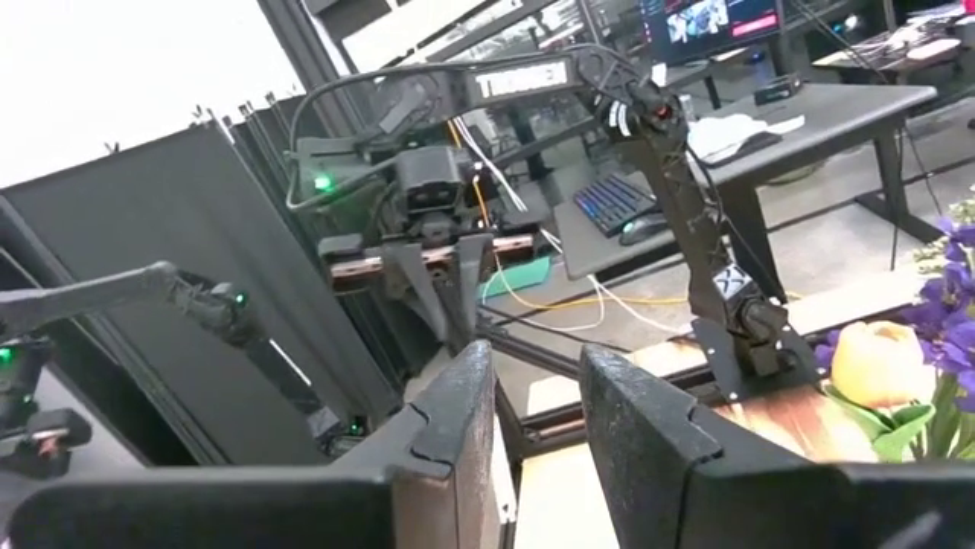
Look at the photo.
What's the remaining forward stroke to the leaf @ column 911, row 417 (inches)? 4.1in along the approach axis.
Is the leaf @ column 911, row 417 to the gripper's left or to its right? Hmm, right.
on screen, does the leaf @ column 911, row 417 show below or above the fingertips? The leaf @ column 911, row 417 appears below the fingertips in the image.
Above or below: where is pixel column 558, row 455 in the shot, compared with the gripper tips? Pixel column 558, row 455 appears below the gripper tips in the shot.
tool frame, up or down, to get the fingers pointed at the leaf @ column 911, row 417 You'd move down.
